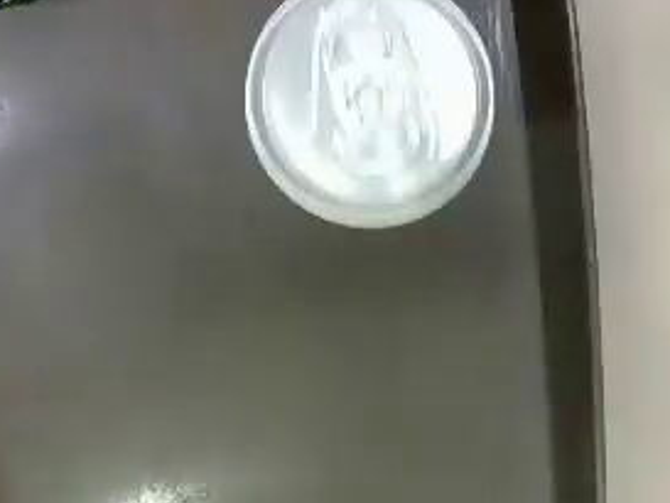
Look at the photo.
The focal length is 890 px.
Which is nearer to the camera, would you say: the spot at column 575, row 361 or the spot at column 406, row 119?
Answer:
the spot at column 406, row 119
Need depth of the spot at column 281, row 268 from the camera. Measure in mm.
Answer:
322mm
Depth ordering question: the spot at column 163, row 379 in front of the spot at column 320, row 160 relative to the camera?
Answer:
nope
dist the spot at column 442, row 474 to the spot at column 406, row 119? Measure in mm.
Answer:
194mm
Is the camera more than 800mm away from the spot at column 442, row 474?
Answer:
nope
Please tell me the depth of the spot at column 111, row 447 as seen from the camera. Measure in mm.
Answer:
359mm
Between the spot at column 111, row 447 and the spot at column 320, row 160, how far is it? Measure in mm.
Answer:
219mm
how far the spot at column 163, row 379 from the spot at column 575, row 361
Measure in mm.
Answer:
158mm
